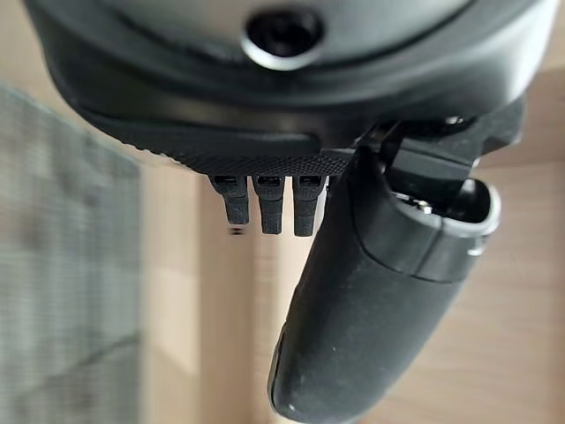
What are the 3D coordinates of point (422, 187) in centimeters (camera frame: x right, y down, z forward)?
(2.9, -0.8, 6.1)

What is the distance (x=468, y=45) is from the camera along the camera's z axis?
0.040 m

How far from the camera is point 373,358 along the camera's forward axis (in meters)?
0.072

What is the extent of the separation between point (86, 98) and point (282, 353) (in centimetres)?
8.5

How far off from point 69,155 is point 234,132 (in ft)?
2.321

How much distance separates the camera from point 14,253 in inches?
19.90

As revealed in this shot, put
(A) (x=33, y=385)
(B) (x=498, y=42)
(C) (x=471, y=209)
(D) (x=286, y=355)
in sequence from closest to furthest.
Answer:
1. (B) (x=498, y=42)
2. (C) (x=471, y=209)
3. (D) (x=286, y=355)
4. (A) (x=33, y=385)

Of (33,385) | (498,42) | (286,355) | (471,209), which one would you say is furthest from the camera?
(33,385)

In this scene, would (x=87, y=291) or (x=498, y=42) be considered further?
(x=87, y=291)

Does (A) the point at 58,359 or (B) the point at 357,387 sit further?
(A) the point at 58,359

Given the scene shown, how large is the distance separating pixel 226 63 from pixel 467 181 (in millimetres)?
57

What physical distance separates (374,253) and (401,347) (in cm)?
3.0

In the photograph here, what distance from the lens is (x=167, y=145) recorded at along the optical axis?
63mm

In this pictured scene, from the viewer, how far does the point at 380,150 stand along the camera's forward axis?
61mm

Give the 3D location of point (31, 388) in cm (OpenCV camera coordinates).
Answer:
(-53.3, 33.5, 52.6)

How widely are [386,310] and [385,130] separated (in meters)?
0.041

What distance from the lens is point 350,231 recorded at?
0.197ft

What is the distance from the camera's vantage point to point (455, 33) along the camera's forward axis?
0.130 feet

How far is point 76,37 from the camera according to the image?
41 millimetres

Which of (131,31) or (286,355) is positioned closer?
(131,31)

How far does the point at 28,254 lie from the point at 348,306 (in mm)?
708

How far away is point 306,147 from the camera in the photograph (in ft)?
0.211

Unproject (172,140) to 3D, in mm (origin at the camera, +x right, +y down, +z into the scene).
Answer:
(-28, -19, 61)
